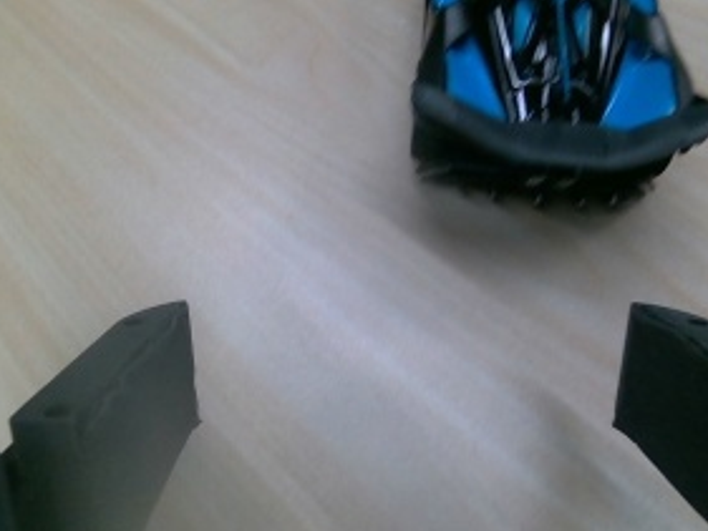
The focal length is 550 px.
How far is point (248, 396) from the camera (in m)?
0.125
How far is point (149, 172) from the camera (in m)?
0.157
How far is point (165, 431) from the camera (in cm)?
8.3
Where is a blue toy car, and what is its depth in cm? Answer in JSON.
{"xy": [560, 109], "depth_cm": 13.0}
